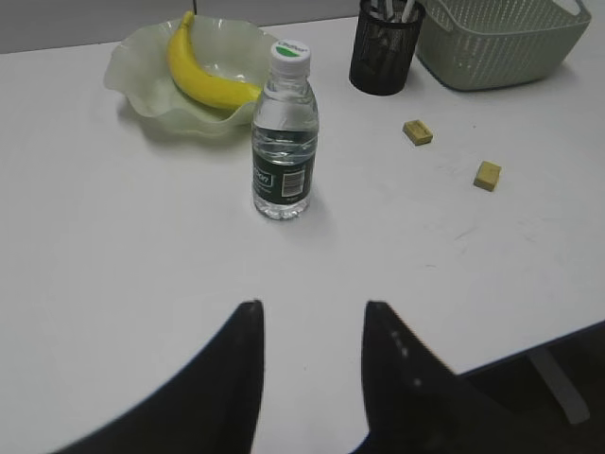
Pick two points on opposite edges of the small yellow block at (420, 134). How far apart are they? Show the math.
Actual span ≈ 3.5 cm
Edge pixels: (408, 121), (427, 143)
Apparent span = sqrt((427 - 408)^2 + (143 - 121)^2) = 29 px
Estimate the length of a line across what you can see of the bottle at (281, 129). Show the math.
Actual span ≈ 5.5 cm
Edge pixels: (252, 129), (318, 129)
Apparent span = 318 - 252 = 66 px
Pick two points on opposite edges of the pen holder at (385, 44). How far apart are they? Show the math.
Actual span ≈ 7.3 cm
Edge pixels: (355, 41), (413, 51)
Apparent span = sqrt((413 - 355)^2 + (51 - 41)^2) = 59 px
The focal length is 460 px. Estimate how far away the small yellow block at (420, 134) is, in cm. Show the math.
Depth = focal length * actual span / apparent span = 460 * 3.5 / 29 = 55.5 cm
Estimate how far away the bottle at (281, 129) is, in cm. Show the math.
Depth = focal length * actual span / apparent span = 460 * 5.5 / 66 = 38.3 cm
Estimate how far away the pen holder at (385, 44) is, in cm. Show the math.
Depth = focal length * actual span / apparent span = 460 * 7.3 / 59 = 56.9 cm
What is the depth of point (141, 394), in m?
0.341
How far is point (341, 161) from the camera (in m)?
0.525
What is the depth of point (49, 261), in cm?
40.9
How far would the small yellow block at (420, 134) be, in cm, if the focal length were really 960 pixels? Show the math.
Depth = focal length * actual span / apparent span = 960 * 3.5 / 29 = 115.9 cm
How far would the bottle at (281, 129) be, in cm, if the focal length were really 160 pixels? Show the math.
Depth = focal length * actual span / apparent span = 160 * 5.5 / 66 = 13.3 cm
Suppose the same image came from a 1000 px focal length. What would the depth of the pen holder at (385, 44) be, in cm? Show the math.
Depth = focal length * actual span / apparent span = 1000 * 7.3 / 59 = 123.7 cm
